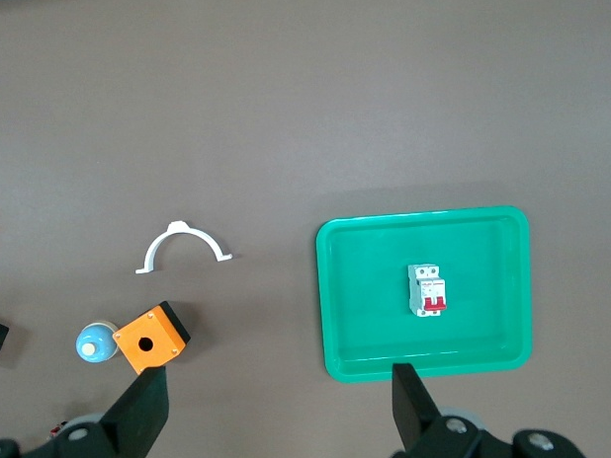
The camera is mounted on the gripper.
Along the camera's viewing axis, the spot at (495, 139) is 60.5 cm out.
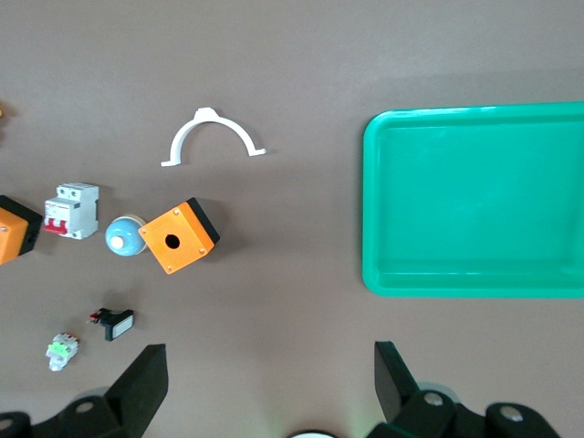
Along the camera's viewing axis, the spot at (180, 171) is 52.4 cm out.
